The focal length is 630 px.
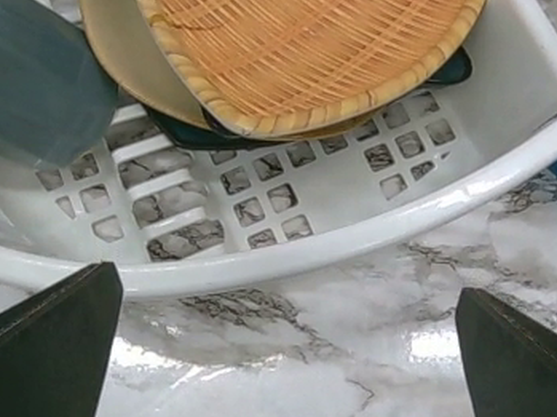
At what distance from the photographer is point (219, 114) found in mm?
267

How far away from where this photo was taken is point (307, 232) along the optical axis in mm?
375

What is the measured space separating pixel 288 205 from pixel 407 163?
8.0 centimetres

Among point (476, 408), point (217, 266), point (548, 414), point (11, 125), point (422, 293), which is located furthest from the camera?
point (422, 293)

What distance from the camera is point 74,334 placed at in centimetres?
12.8

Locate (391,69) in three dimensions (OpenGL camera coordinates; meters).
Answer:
(0.057, 0.069, -0.312)

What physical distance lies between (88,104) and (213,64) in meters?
0.076

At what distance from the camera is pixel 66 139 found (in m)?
0.332

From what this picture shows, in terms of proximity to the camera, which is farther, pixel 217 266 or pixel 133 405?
pixel 133 405

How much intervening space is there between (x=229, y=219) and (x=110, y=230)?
70 millimetres

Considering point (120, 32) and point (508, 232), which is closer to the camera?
point (120, 32)

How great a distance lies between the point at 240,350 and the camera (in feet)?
1.177

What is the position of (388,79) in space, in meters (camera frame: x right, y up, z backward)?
(0.054, 0.063, -0.305)

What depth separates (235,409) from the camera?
1.145 ft

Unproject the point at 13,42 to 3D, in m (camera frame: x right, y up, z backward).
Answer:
(-0.119, 0.075, -0.287)

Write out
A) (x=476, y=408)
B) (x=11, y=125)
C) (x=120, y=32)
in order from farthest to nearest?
(x=120, y=32), (x=11, y=125), (x=476, y=408)

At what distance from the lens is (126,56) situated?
0.339m

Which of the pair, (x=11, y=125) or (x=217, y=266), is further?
(x=11, y=125)

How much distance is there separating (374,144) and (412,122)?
30 mm

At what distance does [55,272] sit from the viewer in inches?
8.16

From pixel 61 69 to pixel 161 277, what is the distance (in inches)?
6.14

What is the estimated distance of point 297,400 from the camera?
0.350 metres

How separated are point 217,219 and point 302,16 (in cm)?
12.7
